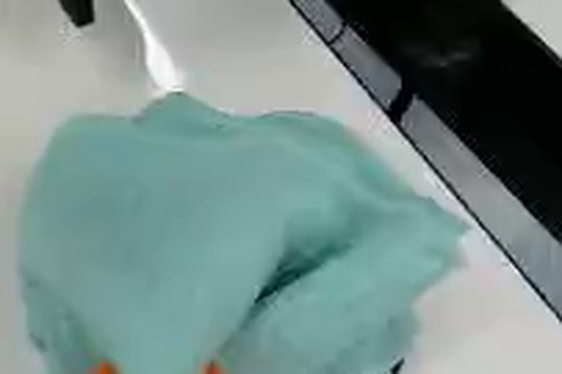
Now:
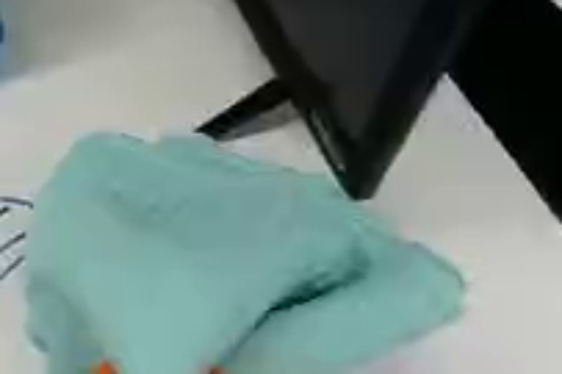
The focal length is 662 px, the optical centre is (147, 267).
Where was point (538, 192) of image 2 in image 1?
[301, 11]
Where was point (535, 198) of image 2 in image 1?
[295, 16]
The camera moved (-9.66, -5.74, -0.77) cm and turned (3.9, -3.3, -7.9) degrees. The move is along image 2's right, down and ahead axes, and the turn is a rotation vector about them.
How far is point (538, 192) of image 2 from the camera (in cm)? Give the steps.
Match in image 1: (301, 11)
Lens distortion: small
With the camera's turn undone = (301, 11) rotated by (-3.9, 3.3, 7.9) degrees = (368, 83)
Shift in x = 368 − 538 = -170 px
Pixels from centre = 368 − 147 = 221 px
Depth = (focal length × move right − pixels from centre × move ahead) ÷ shift = (662 × (-9.66) − 221 × (-0.77)) ÷ (-170) = (-6394.92 − (-170.17)) ÷ (-170) = -6224.75 ÷ (-170) = 36.6 cm
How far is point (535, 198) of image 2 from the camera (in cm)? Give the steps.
Match in image 1: (295, 16)
Lens distortion: small
With the camera's turn undone = (295, 16) rotated by (-3.9, 3.3, 7.9) degrees = (362, 88)
Shift in x = 362 − 535 = -173 px
Pixels from centre = 362 − 147 = 215 px
Depth = (focal length × move right − pixels from centre × move ahead) ÷ shift = (662 × (-9.66) − 215 × (-0.77)) ÷ (-173) = (-6394.92 − (-165.55)) ÷ (-173) = -6229.37 ÷ (-173) = 36.0 cm
